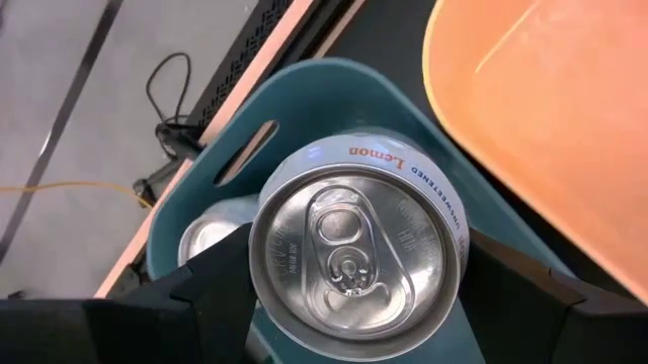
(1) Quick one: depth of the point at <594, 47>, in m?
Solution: The point at <594, 47> sits about 0.207m away.
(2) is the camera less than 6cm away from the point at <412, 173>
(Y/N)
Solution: N
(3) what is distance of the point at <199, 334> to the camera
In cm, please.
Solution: Looks like 6.4cm.
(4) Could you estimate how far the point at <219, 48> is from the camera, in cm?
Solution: I'd estimate 122.6cm.
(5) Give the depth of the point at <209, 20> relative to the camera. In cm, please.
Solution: Estimated at 122.8cm.
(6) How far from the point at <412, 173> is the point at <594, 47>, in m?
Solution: About 0.210m apart.
